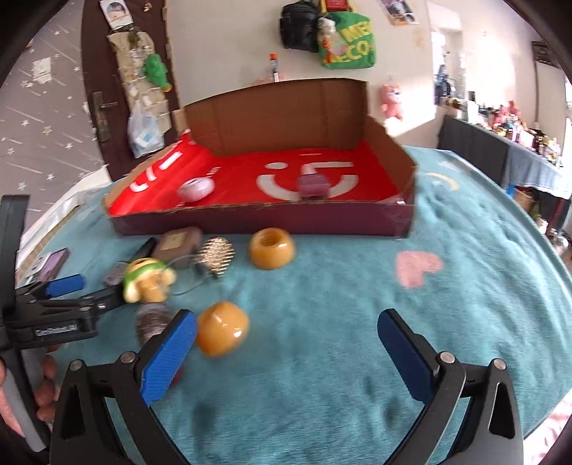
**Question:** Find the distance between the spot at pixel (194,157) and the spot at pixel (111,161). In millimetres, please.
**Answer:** 748

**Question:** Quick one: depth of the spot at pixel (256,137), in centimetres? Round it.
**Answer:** 39

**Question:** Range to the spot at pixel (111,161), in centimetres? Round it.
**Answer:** 72

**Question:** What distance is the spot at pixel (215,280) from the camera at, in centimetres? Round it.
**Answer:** 17

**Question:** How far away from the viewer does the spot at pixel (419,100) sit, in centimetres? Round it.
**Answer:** 101

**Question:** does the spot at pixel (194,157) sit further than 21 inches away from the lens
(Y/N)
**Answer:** N

